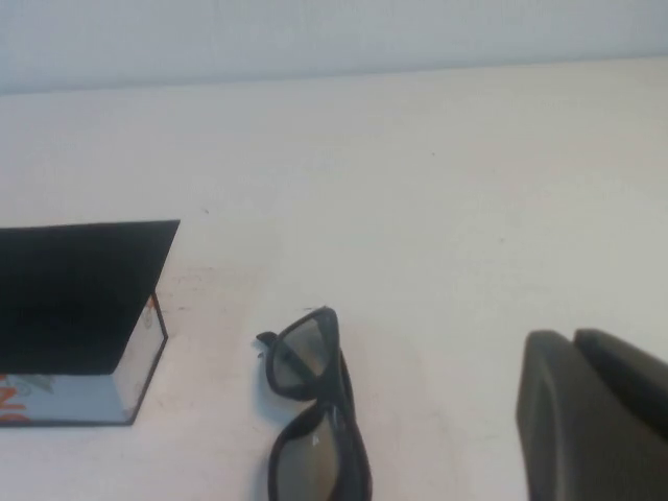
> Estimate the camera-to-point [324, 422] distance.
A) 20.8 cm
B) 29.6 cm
B) 29.6 cm
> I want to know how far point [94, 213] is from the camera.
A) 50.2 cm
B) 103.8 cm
A) 50.2 cm
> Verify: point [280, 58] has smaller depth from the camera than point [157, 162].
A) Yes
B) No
B) No
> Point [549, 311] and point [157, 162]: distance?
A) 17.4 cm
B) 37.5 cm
B) 37.5 cm
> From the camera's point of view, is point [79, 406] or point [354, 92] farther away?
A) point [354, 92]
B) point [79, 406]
A) point [354, 92]
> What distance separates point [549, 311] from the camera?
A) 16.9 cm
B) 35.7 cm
B) 35.7 cm
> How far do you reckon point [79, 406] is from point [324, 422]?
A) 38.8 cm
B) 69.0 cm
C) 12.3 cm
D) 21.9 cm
C) 12.3 cm
